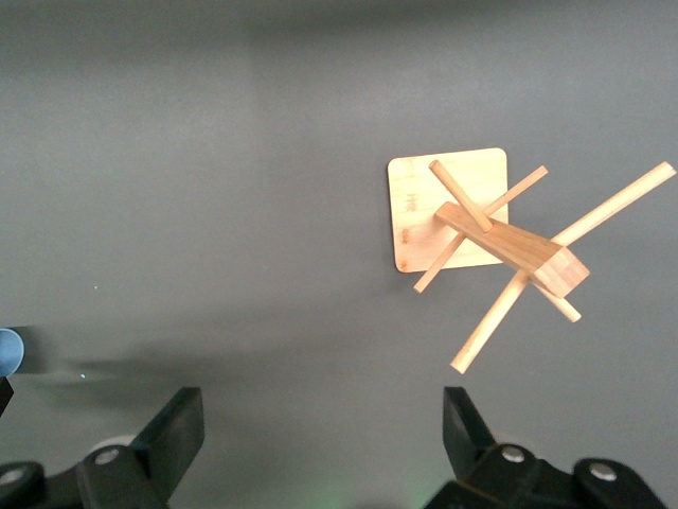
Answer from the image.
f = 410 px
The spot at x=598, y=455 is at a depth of sixty-five centimetres.
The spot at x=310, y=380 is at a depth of sixty-four centimetres.
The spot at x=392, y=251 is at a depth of fifty-nine centimetres.
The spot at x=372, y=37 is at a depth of fifty-three centimetres.
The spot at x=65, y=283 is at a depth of sixty-two centimetres.
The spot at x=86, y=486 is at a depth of nine centimetres.
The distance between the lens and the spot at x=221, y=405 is sixty-five centimetres.
